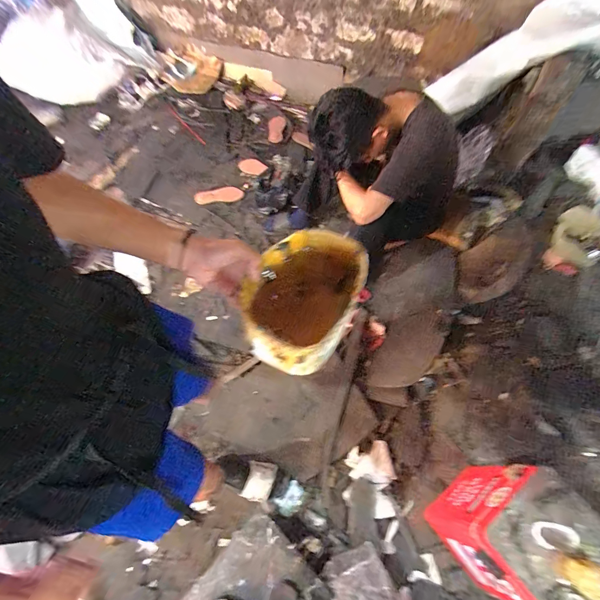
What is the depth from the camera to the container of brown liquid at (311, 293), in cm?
46.9
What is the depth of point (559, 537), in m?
0.700
